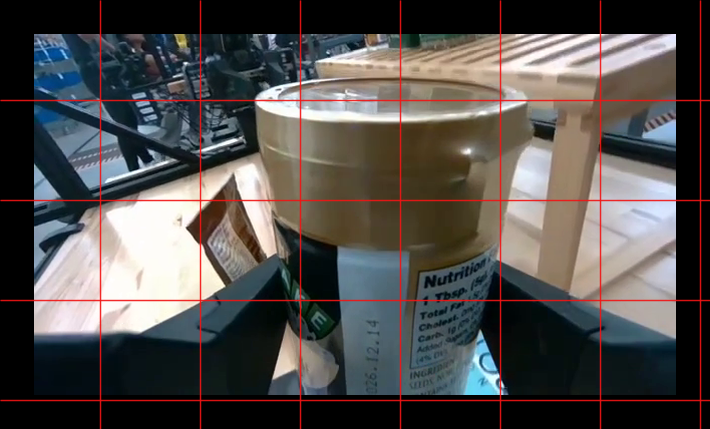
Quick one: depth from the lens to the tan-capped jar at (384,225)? Around 59 mm
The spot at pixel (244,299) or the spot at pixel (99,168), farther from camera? The spot at pixel (99,168)
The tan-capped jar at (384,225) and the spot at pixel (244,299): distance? Around 35 mm
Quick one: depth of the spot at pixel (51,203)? Around 627 mm
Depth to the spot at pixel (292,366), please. Around 243 mm
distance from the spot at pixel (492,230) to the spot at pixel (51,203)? Around 830 mm
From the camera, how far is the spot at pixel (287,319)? Around 89 mm
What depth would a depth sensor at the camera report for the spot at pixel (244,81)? Around 503 mm
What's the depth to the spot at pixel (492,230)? Around 68 mm
